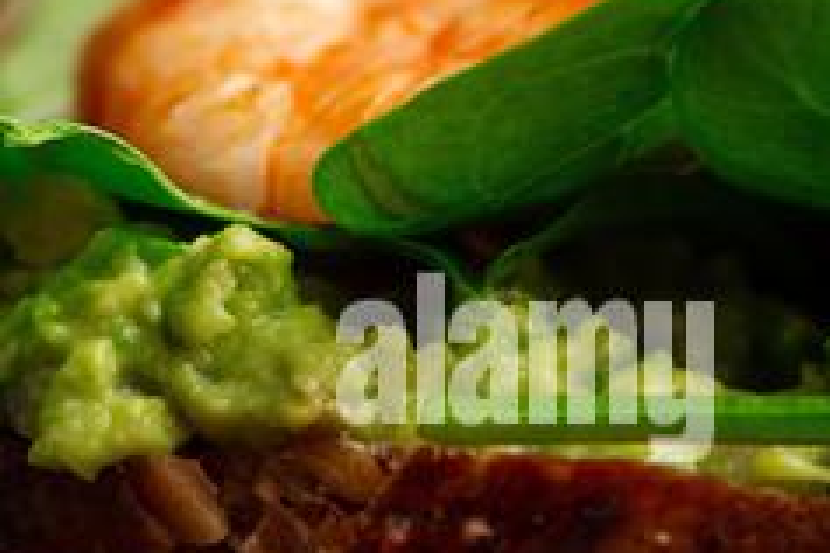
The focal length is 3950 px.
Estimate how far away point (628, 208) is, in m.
0.306
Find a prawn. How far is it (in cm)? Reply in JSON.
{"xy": [390, 19], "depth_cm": 34.7}
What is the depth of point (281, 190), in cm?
31.6
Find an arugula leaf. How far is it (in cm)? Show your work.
Position in the image: (513, 124)
Opposite edges: (330, 215), (695, 5)
Size in the image = √((695 − 330)² + (215 − 5)²) = 421 px
True size ≈ 3.2 cm
Distance = focal length × true size ÷ size in the image = 3950 × 3.2 ÷ 421 = 30.0 cm
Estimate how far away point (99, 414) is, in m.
0.293
